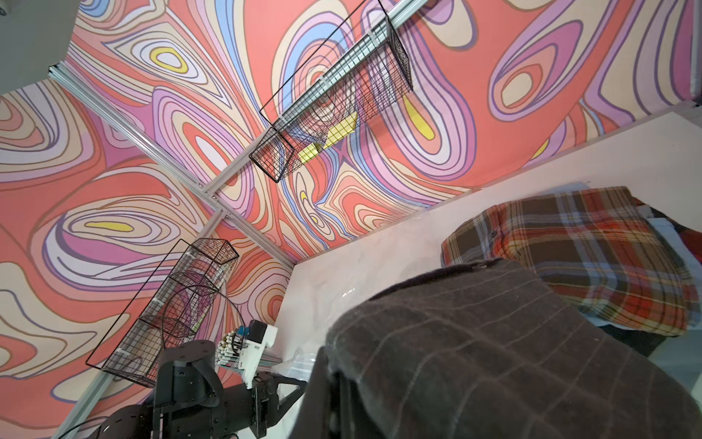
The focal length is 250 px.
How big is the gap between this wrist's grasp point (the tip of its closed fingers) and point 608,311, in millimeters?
362

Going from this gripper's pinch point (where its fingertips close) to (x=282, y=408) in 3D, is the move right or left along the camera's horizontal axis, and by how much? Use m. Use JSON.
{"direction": "left", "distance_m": 0.096}

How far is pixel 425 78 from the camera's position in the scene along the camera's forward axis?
56.4 centimetres

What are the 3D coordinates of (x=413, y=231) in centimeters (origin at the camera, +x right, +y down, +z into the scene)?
(22.6, 3.4, 76.1)

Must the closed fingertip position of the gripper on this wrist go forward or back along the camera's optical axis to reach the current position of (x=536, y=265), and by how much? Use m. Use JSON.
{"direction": "forward", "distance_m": 0.238}

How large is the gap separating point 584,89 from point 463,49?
26.5 centimetres

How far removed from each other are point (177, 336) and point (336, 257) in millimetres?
536

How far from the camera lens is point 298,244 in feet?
3.413

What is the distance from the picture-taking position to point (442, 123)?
2.019 feet

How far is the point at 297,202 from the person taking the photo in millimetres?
893

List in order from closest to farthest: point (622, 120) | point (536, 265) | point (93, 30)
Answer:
point (536, 265), point (622, 120), point (93, 30)

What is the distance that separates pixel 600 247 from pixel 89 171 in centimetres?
112.5

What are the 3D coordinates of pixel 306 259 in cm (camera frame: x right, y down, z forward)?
(-15.0, 16.3, 107.7)

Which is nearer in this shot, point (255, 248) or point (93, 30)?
point (93, 30)

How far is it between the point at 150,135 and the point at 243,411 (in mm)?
869

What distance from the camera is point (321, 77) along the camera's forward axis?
59.4 cm

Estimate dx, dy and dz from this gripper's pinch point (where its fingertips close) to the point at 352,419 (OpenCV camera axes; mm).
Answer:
(2, -5, -35)

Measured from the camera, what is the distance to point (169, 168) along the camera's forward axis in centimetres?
86.1

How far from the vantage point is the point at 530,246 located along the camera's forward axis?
1.176 ft

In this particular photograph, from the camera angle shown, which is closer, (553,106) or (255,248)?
(553,106)

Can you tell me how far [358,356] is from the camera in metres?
0.075

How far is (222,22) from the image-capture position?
0.590 metres

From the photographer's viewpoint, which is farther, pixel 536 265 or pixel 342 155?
pixel 342 155

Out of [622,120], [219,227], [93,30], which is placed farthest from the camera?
[219,227]

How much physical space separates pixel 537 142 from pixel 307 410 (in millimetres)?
754

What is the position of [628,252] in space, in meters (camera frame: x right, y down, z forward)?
(0.349, 0.037, 0.297)

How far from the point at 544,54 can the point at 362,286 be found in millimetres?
657
